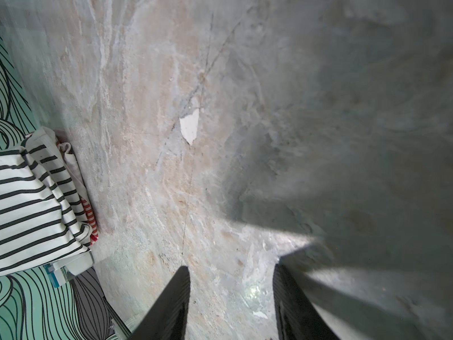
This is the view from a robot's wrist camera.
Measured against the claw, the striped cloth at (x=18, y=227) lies left.
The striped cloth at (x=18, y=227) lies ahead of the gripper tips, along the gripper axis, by 5.9 in.
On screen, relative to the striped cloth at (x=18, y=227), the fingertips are lower.
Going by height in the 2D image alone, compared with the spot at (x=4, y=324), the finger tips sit higher.
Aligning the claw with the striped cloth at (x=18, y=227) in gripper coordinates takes 11.9 in left and 4.3 in down.
